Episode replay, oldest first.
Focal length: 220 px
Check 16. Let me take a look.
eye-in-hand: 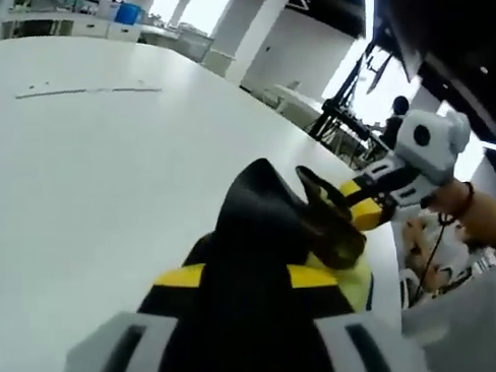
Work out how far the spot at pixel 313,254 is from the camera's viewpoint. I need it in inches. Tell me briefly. Somewhere near 5 in.
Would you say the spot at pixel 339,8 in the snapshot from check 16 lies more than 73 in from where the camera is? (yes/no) Yes
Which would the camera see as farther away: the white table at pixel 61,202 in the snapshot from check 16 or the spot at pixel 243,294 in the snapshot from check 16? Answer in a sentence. I think the white table at pixel 61,202 in the snapshot from check 16.
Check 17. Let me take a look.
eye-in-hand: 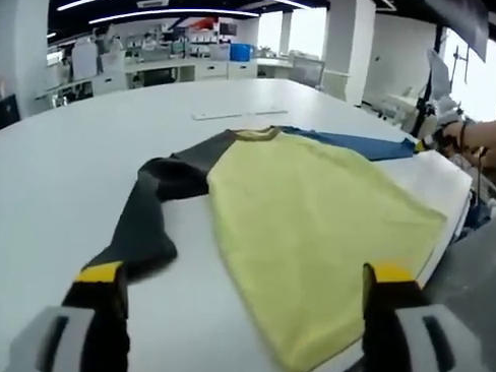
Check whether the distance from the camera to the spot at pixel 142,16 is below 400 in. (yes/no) Yes
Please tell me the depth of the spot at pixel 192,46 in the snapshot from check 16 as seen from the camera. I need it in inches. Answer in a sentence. I'd estimate 86 in.
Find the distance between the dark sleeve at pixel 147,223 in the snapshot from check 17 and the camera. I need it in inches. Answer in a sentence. Its depth is about 9 in.
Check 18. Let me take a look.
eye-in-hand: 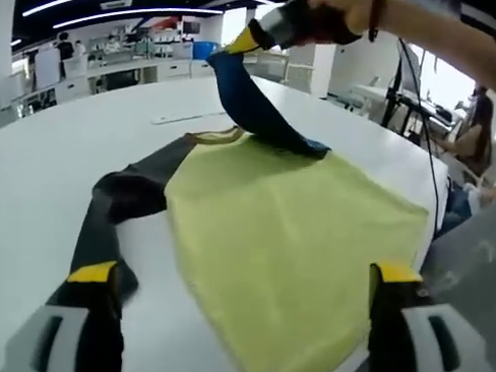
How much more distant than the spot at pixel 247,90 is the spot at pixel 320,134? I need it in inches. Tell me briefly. Just about 8 in.
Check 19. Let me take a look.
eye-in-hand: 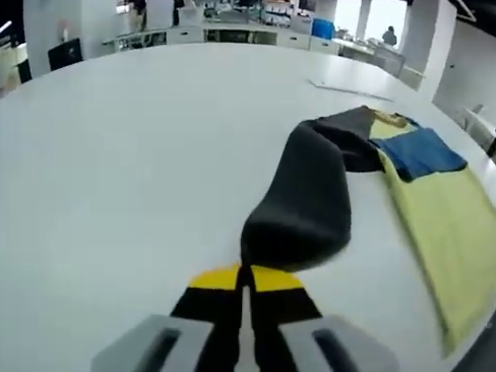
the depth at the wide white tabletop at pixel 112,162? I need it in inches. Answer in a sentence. I'd say 9 in.
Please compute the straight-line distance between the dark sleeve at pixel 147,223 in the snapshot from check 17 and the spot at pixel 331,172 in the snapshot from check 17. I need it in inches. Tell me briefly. ~12 in
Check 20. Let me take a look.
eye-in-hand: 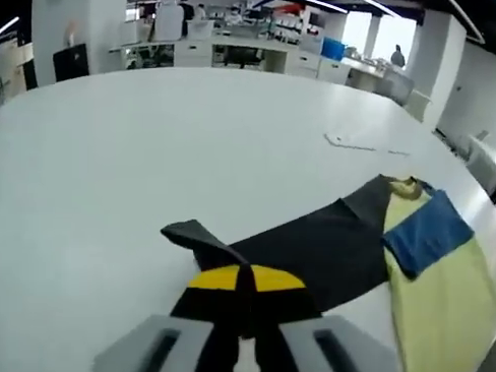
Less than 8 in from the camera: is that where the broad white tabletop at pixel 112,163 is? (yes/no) No
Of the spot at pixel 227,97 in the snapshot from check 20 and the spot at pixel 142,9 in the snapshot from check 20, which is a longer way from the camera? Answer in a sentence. The farther one is the spot at pixel 142,9 in the snapshot from check 20.
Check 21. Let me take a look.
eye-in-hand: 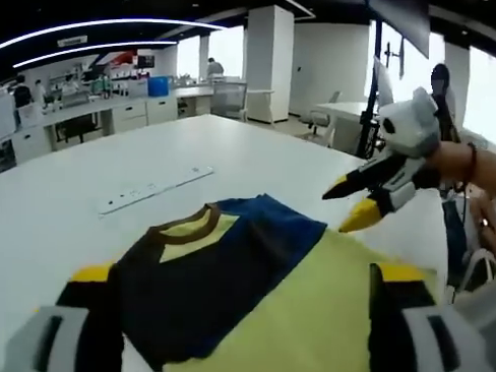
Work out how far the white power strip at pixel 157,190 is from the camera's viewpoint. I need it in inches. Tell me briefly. Approximately 17 in.
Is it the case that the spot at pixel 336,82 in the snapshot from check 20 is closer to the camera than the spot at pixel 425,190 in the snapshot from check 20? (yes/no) No
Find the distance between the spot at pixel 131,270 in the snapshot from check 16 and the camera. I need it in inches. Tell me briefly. About 5 in.
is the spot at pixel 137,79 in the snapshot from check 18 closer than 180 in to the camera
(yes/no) Yes
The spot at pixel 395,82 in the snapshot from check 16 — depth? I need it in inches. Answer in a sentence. Its depth is about 133 in.
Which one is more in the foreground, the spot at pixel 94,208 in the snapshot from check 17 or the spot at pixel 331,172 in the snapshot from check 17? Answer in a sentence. It's the spot at pixel 94,208 in the snapshot from check 17.
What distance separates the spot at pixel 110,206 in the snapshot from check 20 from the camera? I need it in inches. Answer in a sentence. It's roughly 10 in from the lens.
